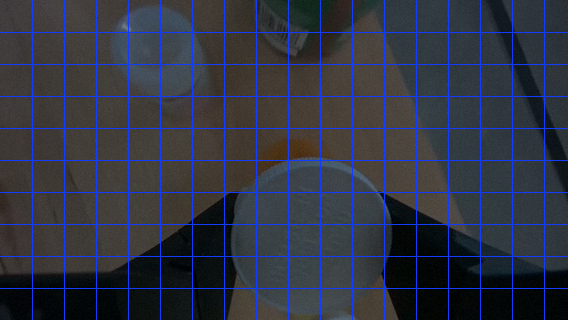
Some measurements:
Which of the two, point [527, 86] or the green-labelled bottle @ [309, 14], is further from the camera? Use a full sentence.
Of the two, point [527, 86] and the green-labelled bottle @ [309, 14], the farther is point [527, 86].
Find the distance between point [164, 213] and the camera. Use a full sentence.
Point [164, 213] sits 16.8 centimetres from the camera.
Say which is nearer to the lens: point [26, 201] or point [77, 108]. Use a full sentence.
From the camera's viewpoint, the closer of point [26, 201] and point [77, 108] is point [77, 108].
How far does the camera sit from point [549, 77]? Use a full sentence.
The estimated depth of point [549, 77] from the camera is 128.6 centimetres.
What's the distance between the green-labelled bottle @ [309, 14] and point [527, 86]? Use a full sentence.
The distance separating the green-labelled bottle @ [309, 14] and point [527, 86] is roughly 153.9 centimetres.
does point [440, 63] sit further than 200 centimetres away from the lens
No
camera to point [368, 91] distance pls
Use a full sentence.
Point [368, 91] lies at roughly 18.6 centimetres from the camera.
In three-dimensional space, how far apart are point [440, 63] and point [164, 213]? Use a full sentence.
The direct distance between point [440, 63] and point [164, 213] works out to 133.2 centimetres.
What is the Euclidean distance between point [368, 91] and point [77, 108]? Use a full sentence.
Measured point to point, point [368, 91] and point [77, 108] are 16.4 centimetres apart.
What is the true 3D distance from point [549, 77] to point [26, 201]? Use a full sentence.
Point [26, 201] lies at a distance from point [549, 77] of about 173.1 centimetres.
